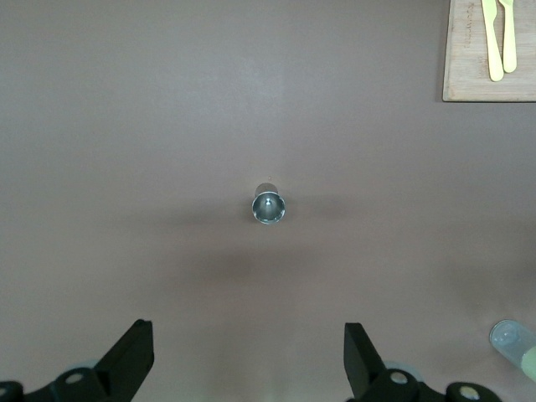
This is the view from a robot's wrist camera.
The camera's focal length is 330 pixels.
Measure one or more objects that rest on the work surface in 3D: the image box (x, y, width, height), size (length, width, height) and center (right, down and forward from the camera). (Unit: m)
1. small metallic cup: [252, 183, 34, 41]; [0.047, 0.046, 0.106]; [-0.003, 0.000, 0.529] m

